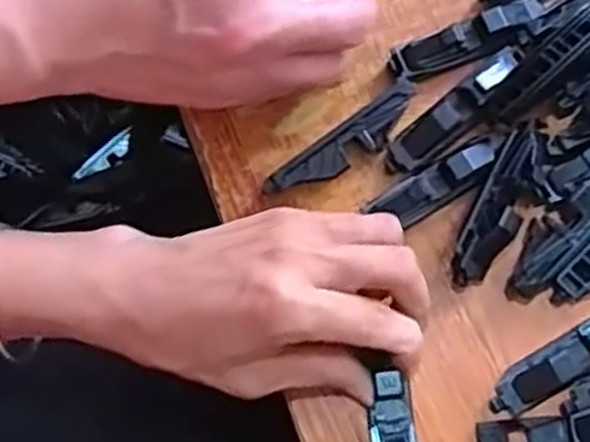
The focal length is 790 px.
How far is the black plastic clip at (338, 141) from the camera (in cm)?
35.9
